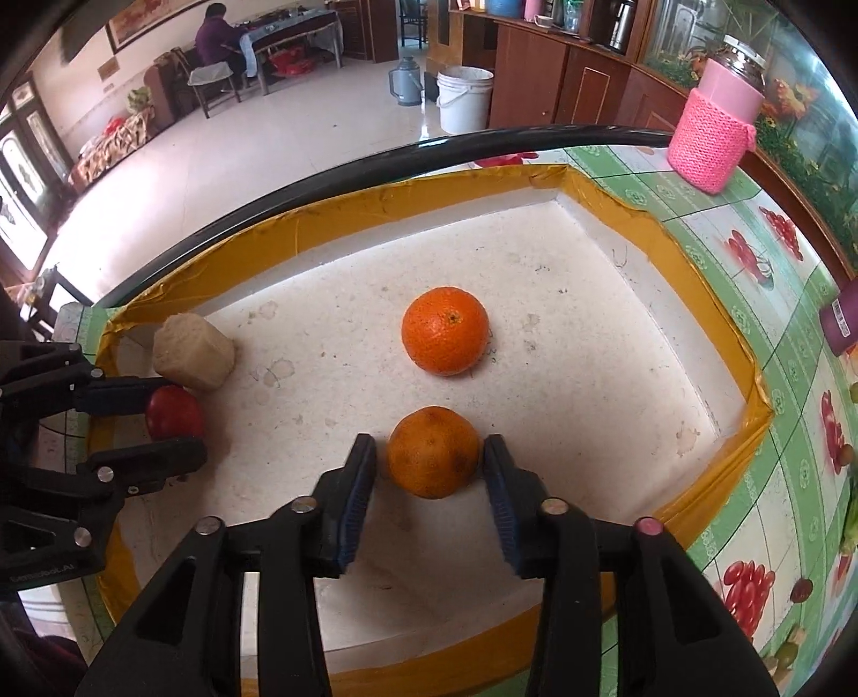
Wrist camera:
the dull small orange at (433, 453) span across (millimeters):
32
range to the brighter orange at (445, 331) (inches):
4.6
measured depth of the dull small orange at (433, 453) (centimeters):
9.9
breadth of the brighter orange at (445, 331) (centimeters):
3.4
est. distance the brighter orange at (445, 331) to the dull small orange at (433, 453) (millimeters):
44
